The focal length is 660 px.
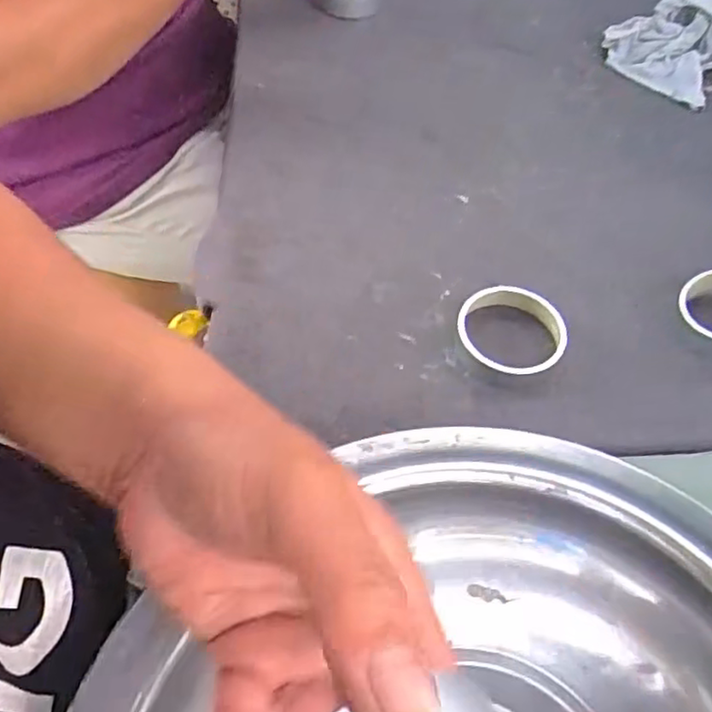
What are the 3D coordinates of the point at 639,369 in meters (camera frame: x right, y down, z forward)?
(0.173, 0.008, 0.396)

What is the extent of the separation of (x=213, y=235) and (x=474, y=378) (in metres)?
0.206

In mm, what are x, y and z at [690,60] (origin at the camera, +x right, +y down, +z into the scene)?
(281, -249, 540)

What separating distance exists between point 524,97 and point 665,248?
193 millimetres

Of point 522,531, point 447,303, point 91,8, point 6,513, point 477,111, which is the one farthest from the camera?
point 477,111

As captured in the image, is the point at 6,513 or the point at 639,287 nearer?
the point at 6,513

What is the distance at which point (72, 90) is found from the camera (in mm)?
516

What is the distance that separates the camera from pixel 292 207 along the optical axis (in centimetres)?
47.3

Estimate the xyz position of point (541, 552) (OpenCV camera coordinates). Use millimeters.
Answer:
(80, 84, 282)

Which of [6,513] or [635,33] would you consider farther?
[635,33]

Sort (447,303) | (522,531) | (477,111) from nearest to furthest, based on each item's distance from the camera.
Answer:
(522,531)
(447,303)
(477,111)

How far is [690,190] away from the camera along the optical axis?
0.474 metres

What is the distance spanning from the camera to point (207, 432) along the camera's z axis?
191 millimetres

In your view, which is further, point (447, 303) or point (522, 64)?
point (522, 64)

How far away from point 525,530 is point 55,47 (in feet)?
1.542

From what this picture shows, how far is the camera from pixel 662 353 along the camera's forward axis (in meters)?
0.401

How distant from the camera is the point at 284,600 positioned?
21.4 cm

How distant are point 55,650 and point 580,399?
288mm

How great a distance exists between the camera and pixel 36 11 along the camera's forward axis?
0.472m

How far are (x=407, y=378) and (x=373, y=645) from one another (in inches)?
10.03

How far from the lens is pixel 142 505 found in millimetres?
208

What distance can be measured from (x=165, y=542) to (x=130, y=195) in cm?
51.5

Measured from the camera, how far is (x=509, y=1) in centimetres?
61.2
